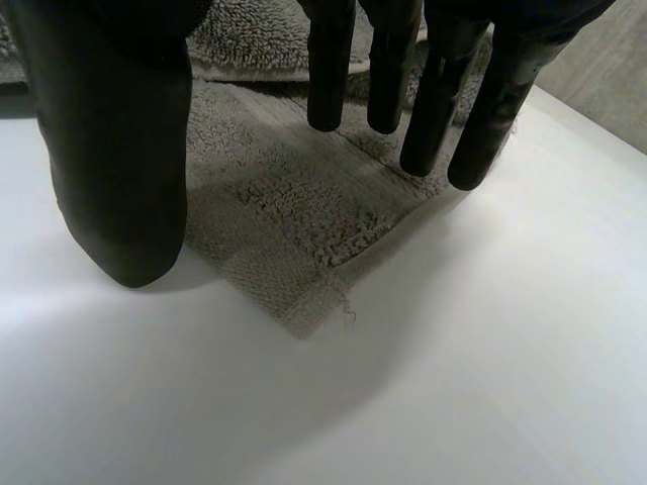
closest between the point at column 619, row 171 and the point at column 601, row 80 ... The point at column 619, row 171.
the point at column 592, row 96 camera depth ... 52.4 cm.
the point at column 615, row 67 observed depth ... 50.2 cm.
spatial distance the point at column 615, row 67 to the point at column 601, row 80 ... 1.9 cm.
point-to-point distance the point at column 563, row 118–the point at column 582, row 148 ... 11.6 cm.
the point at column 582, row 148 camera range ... 36.5 cm.
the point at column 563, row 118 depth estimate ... 45.8 cm.
